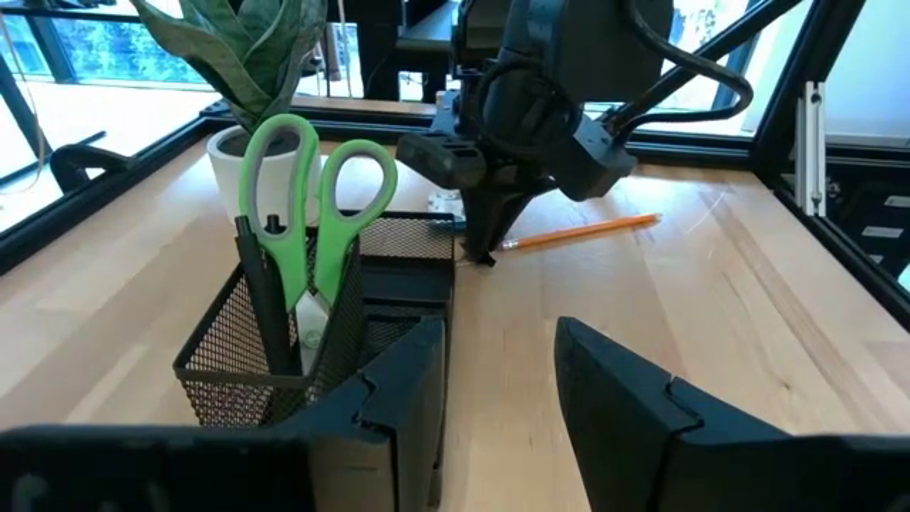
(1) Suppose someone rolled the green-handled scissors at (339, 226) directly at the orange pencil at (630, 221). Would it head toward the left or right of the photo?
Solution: Right
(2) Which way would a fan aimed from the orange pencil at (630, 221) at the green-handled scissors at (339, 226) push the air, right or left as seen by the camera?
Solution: Left
